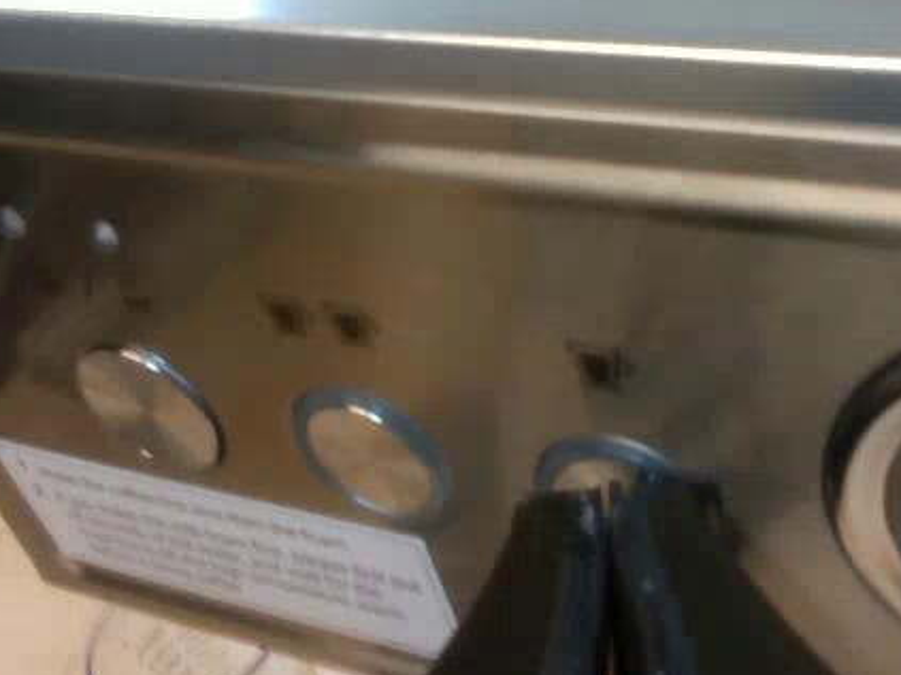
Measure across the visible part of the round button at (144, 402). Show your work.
Real span ≈ 1.9 cm
Endpoints: (94, 352), (210, 468)
Apparent span = sqrt((210 - 94)^2 + (468 - 352)^2) = 164 px
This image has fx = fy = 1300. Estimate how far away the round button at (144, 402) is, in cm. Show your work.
Distance from the camera = focal length * real span / apparent span = 1300 * 1.9 / 164 = 15.1 cm
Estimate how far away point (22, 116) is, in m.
0.127
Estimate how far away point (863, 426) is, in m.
0.107
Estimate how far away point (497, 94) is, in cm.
10.2
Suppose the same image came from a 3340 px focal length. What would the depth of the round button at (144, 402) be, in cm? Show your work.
Distance from the camera = focal length * real span / apparent span = 3340 * 1.9 / 164 = 38.7 cm
